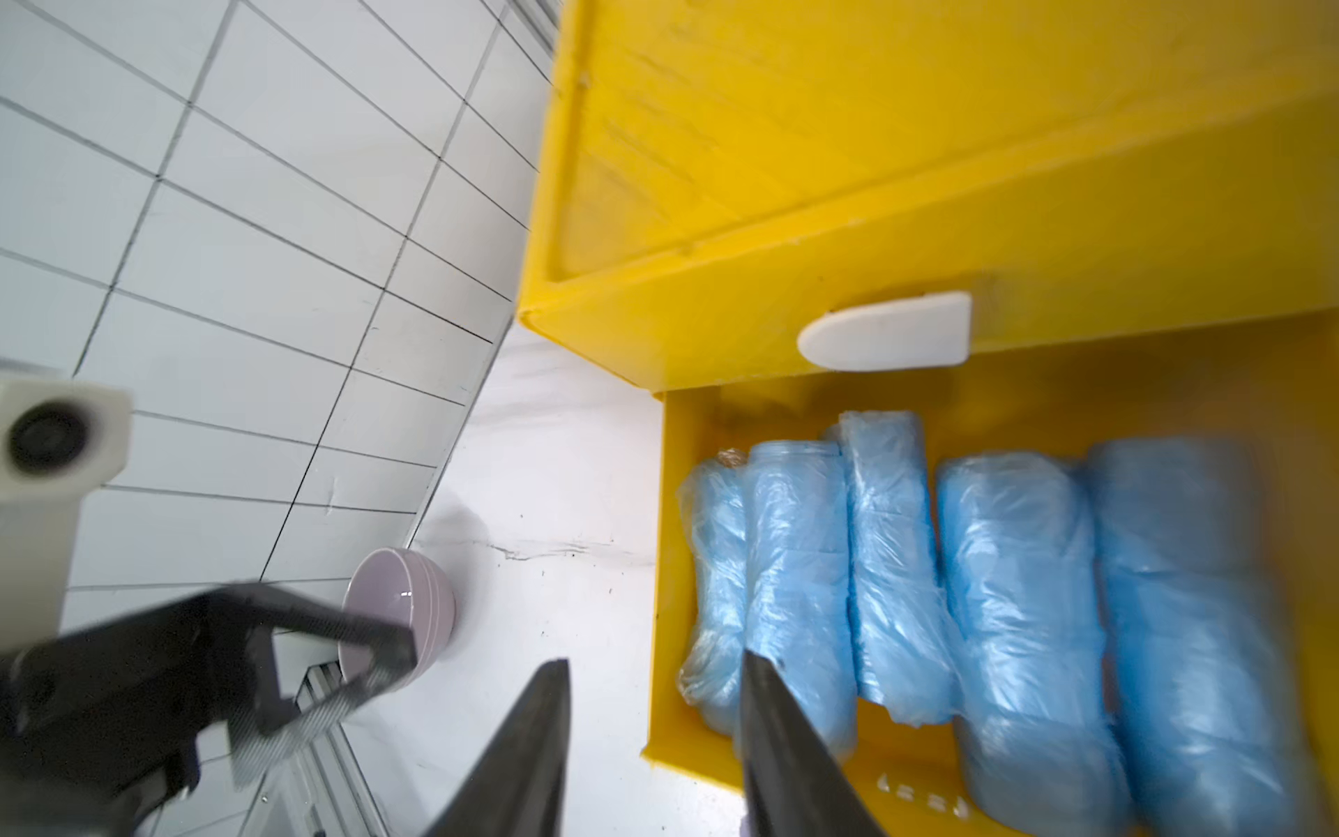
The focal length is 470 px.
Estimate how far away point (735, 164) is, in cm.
11.2
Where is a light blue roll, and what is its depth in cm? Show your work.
Pixel: (797, 629)
Endpoints: (748, 602), (848, 597)
Apparent size = √((848 - 748)² + (602 - 597)²) = 100 px
Actual size ≈ 3.6 cm
Distance from the camera = focal length × actual size / apparent size = 470 × 3.6 / 100 = 16.9 cm
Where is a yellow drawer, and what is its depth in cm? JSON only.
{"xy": [797, 158], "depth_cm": 10.3}
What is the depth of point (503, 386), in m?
0.492
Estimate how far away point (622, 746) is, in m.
0.323
